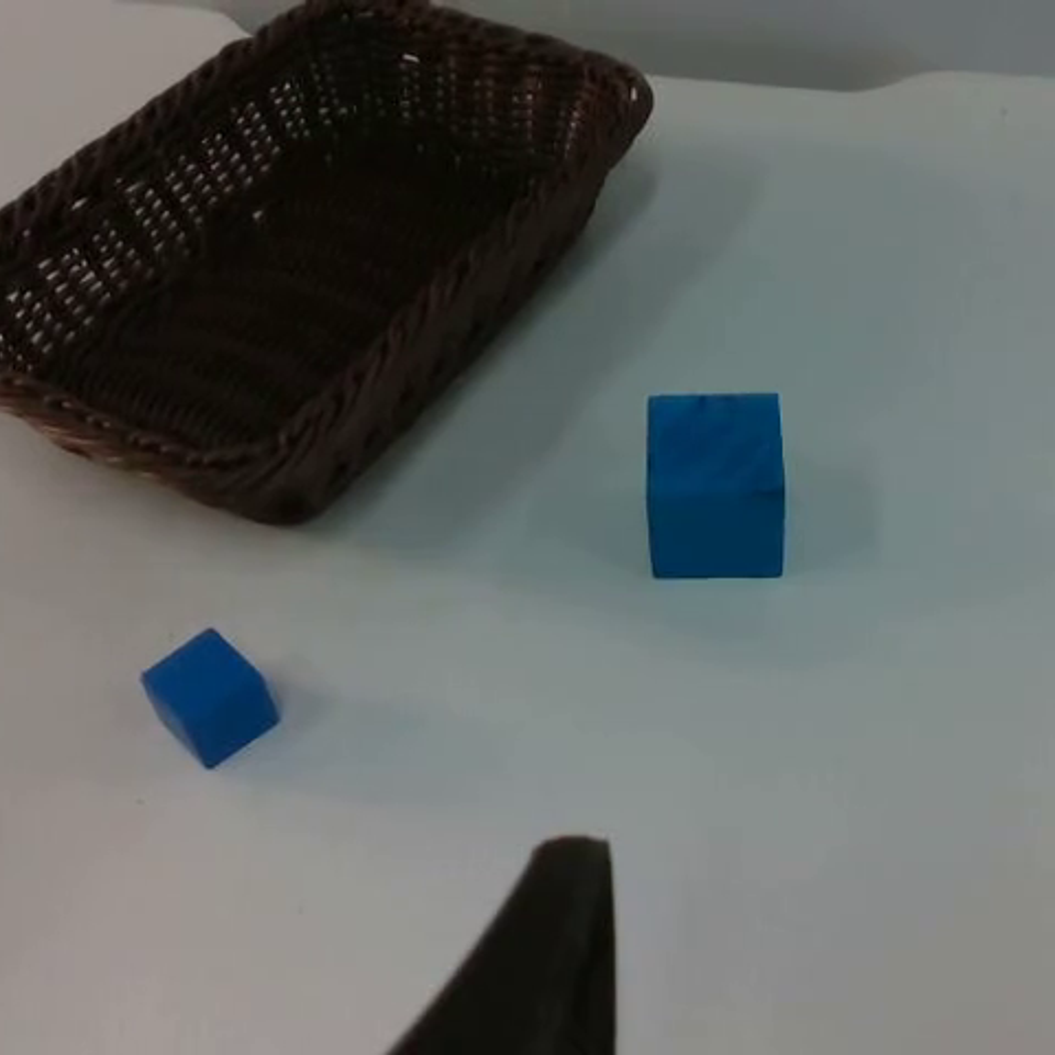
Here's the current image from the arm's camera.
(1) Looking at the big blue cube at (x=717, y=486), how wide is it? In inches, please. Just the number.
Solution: 1.9
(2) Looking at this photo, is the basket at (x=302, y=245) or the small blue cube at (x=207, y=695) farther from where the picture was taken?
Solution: basket
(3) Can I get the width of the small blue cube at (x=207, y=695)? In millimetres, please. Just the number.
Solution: 35
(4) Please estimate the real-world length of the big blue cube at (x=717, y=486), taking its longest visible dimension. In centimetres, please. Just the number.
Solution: 6.8
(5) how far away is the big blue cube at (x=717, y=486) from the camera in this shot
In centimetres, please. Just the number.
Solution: 46.8
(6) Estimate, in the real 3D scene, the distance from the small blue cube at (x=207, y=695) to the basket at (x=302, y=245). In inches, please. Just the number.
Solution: 10.4
